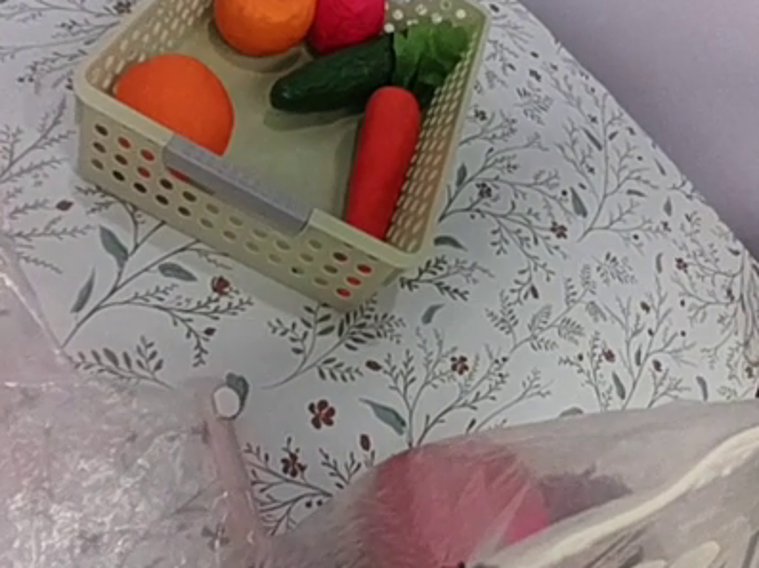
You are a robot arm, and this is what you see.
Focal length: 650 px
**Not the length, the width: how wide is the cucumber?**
3.9 centimetres

